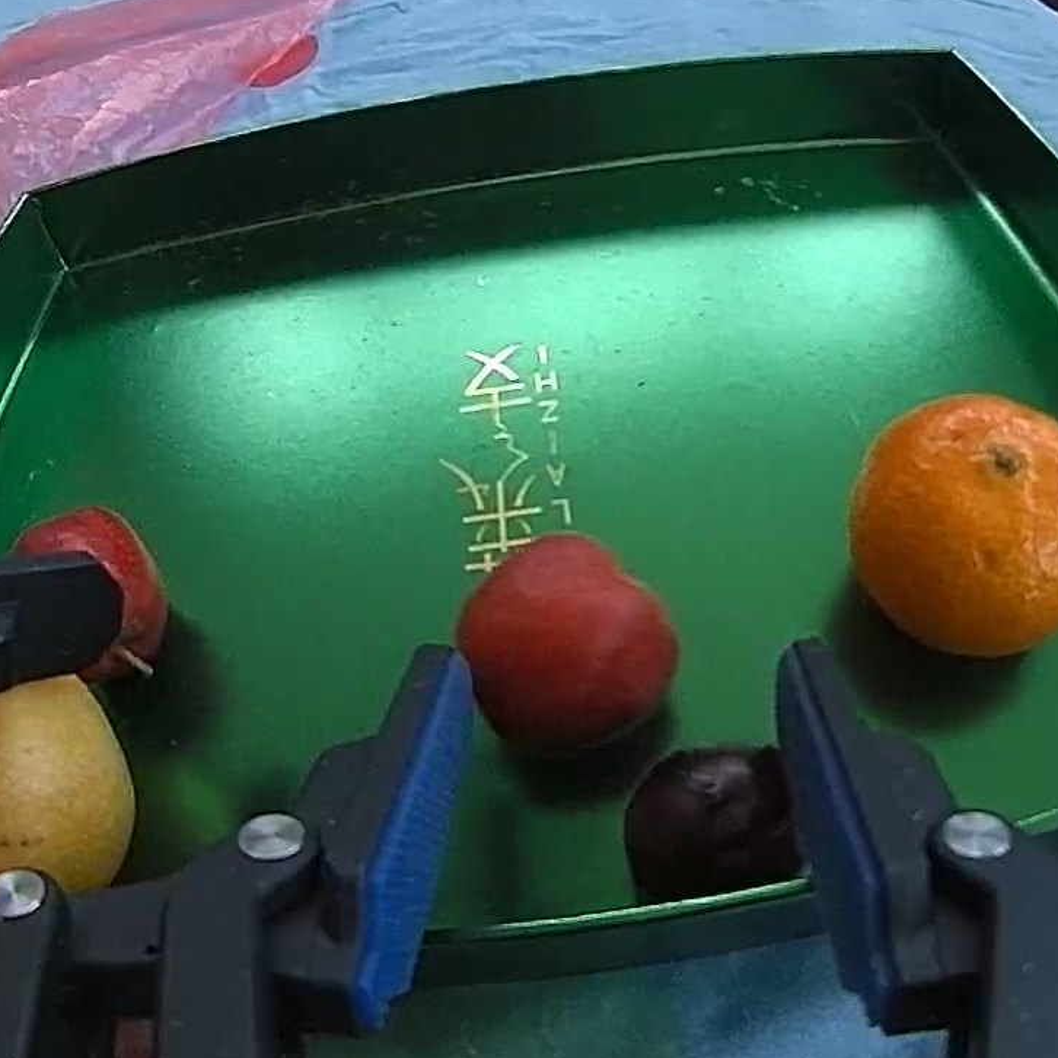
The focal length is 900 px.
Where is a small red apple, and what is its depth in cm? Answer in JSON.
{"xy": [570, 650], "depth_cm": 12.7}
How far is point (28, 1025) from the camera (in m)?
0.048
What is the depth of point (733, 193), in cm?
25.0
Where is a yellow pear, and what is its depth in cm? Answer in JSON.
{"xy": [10, 781], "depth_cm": 9.8}
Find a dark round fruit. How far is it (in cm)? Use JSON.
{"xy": [707, 821], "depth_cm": 10.9}
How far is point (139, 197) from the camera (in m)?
0.244
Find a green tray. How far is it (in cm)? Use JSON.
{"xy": [359, 354], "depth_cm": 21.3}
